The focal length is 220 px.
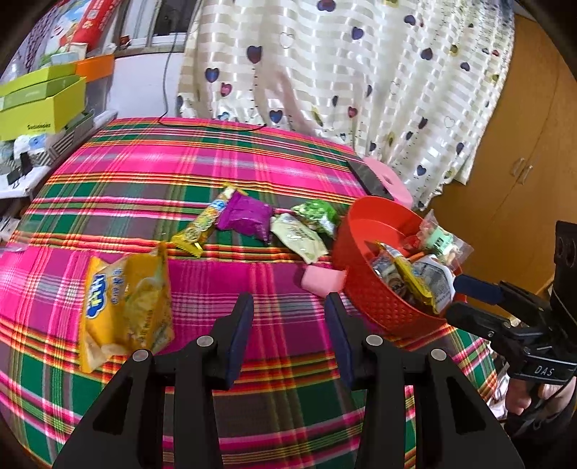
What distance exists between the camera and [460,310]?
4.39 inches

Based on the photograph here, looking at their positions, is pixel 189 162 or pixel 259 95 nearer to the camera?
pixel 189 162

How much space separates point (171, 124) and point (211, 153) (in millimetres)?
207

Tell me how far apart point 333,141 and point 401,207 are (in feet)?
1.469

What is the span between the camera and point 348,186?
1.470 feet

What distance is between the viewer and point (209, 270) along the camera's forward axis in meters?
0.216

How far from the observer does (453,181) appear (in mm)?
838

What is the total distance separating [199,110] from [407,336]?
0.741m

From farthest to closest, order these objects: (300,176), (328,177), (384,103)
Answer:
(384,103)
(328,177)
(300,176)

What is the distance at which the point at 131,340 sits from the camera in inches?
4.62

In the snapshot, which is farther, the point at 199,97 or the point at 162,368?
the point at 199,97

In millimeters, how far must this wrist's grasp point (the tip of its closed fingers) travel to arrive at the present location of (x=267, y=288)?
96

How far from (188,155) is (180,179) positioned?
8.7cm

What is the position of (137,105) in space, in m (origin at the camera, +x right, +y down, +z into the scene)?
(-0.511, -0.467, 0.522)

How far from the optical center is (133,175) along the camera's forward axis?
11.00 inches

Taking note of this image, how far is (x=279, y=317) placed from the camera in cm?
20.5

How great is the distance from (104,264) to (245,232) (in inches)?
6.46

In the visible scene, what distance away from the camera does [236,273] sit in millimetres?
225

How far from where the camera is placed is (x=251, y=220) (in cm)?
24.6

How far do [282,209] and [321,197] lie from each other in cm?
9.1

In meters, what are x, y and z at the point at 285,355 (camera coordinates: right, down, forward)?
(-0.002, 0.100, 0.179)

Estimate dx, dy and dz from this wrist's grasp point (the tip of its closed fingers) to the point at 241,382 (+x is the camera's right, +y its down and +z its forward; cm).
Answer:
(-3.7, 7.9, 2.1)

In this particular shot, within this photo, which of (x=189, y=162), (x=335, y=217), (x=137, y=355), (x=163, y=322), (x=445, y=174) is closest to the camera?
(x=137, y=355)

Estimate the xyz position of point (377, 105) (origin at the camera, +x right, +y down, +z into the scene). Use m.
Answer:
(0.337, -0.511, 0.666)

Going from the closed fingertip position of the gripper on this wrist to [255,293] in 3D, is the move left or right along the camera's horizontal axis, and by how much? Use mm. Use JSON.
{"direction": "left", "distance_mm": 31}

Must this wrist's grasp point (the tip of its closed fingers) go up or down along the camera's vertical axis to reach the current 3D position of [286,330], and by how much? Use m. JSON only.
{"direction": "down", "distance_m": 0.048}

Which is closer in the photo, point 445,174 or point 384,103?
point 384,103
